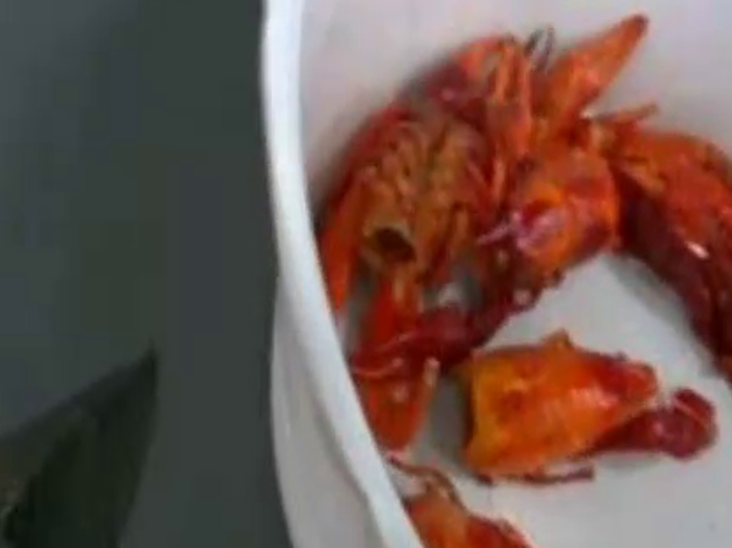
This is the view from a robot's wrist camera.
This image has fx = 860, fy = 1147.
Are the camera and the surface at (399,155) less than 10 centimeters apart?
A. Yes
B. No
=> B
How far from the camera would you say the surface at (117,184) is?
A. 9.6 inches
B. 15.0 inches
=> A
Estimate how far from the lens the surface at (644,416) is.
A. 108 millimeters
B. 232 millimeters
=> B
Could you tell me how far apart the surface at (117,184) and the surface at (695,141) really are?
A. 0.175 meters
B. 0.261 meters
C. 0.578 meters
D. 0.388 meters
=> A
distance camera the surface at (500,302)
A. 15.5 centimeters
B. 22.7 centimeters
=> B
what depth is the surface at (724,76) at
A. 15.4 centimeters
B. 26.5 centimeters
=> B
